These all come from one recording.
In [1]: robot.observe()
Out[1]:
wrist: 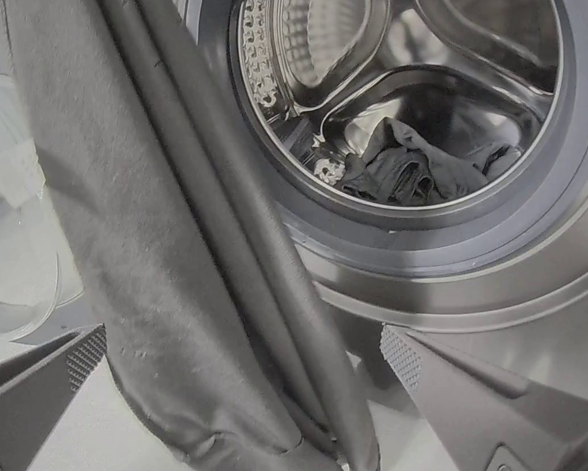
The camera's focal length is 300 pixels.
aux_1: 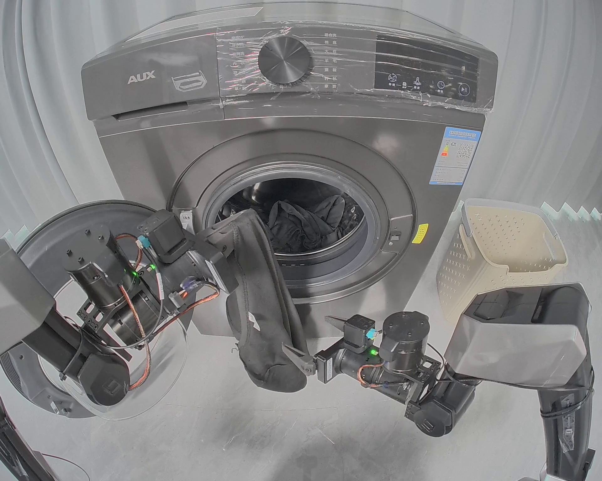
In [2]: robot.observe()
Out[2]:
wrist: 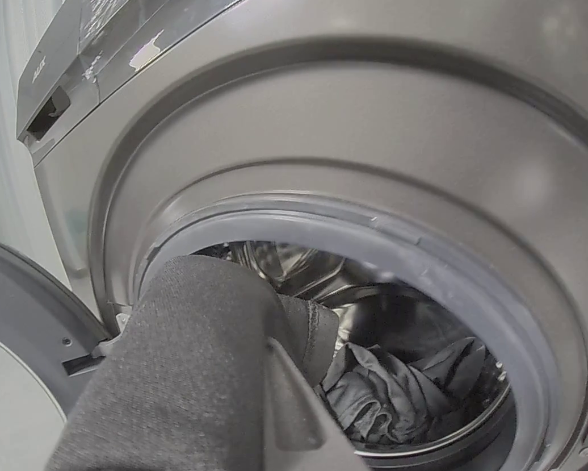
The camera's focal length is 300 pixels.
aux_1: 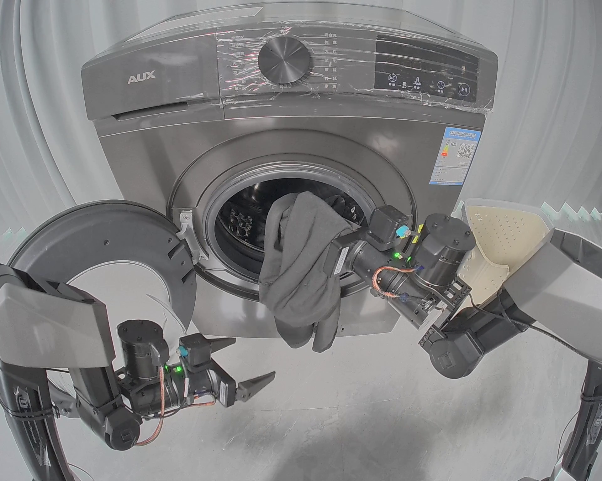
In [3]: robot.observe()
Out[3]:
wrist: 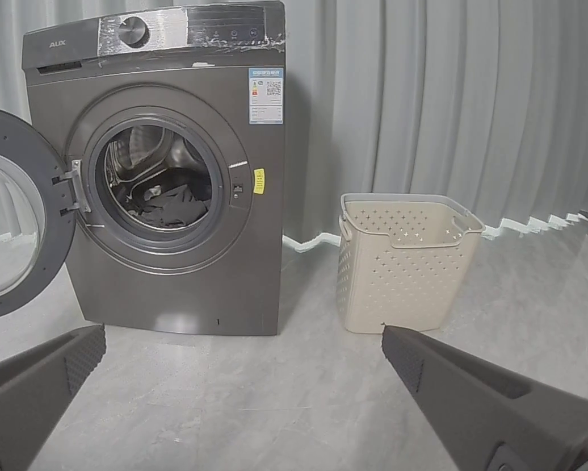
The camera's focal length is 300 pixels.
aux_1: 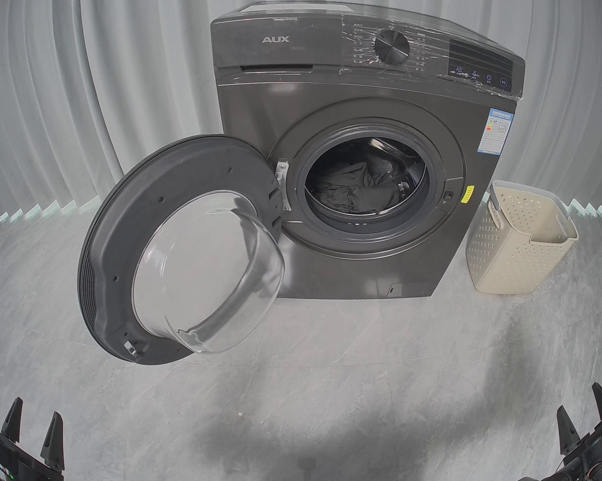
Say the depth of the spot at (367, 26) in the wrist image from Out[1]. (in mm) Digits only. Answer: 370
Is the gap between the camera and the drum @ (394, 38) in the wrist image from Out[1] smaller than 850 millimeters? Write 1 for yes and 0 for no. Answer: 1
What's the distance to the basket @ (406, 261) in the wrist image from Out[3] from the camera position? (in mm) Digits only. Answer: 758
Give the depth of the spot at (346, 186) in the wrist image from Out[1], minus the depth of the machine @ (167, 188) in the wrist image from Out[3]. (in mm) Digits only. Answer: -507
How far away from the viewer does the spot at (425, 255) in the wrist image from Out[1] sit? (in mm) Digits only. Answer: 248
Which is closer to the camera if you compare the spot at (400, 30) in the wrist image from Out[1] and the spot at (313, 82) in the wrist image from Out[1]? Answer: spot at (400, 30) in the wrist image from Out[1]
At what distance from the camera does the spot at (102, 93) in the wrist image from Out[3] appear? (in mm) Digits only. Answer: 468
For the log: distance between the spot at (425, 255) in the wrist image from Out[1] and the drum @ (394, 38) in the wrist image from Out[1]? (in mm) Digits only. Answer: 315
